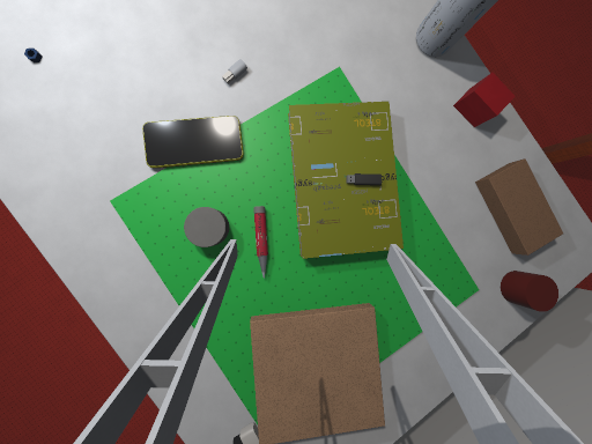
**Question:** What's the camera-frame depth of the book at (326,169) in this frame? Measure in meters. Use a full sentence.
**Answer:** From the lens, the book at (326,169) is about 0.38 m away.

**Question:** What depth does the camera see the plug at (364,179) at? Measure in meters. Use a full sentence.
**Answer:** The plug at (364,179) appears at a camera distance of 0.37 m.

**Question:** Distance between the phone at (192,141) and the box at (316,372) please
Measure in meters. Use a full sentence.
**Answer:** Going straight from the phone at (192,141) to the box at (316,372) covers 0.40 m.

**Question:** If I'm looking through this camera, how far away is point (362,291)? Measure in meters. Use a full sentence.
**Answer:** Along the camera's viewing axis, point (362,291) is 0.40 m out.

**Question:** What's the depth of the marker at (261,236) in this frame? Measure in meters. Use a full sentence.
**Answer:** Measured from the camera, the marker at (261,236) is 0.37 m away.

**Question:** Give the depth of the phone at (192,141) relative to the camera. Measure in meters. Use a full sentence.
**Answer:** From where the picture was taken, the phone at (192,141) is about 0.38 m away.

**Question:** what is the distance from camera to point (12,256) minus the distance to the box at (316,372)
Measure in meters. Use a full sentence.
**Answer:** Taking the box at (316,372) as the reference, point (12,256) is farther away by 0.65 m.

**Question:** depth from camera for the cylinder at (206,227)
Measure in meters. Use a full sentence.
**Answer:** The cylinder at (206,227) lies at roughly 0.35 m from the camera.

